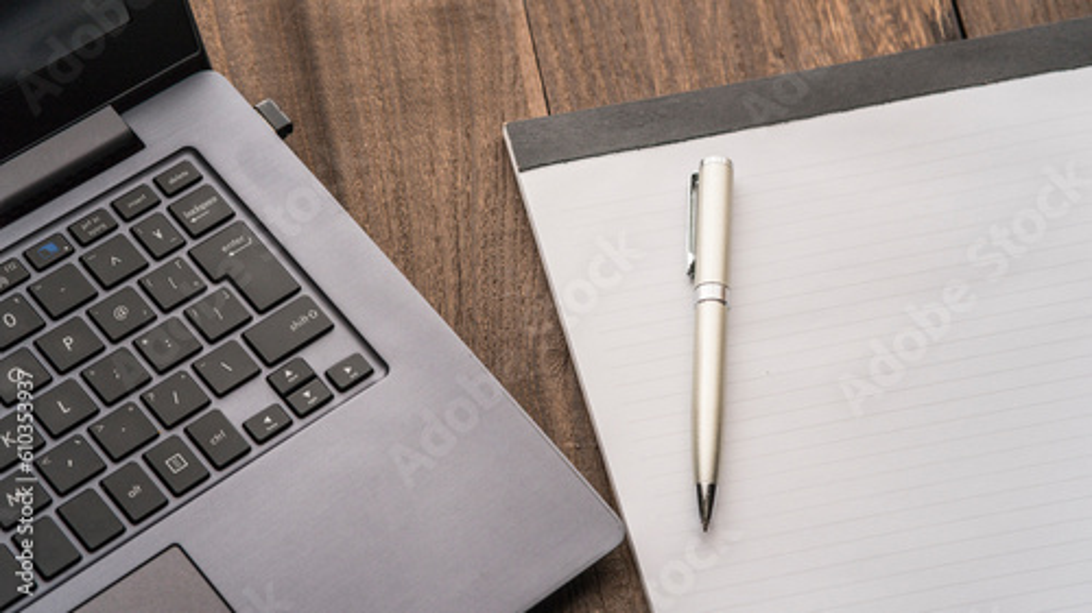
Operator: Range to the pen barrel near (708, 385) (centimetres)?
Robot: 53.9 centimeters.
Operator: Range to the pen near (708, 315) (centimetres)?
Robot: 54.8 centimeters.
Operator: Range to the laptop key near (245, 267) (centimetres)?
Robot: 52.2 centimeters.
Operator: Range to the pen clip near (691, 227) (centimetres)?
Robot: 56.8 centimeters.
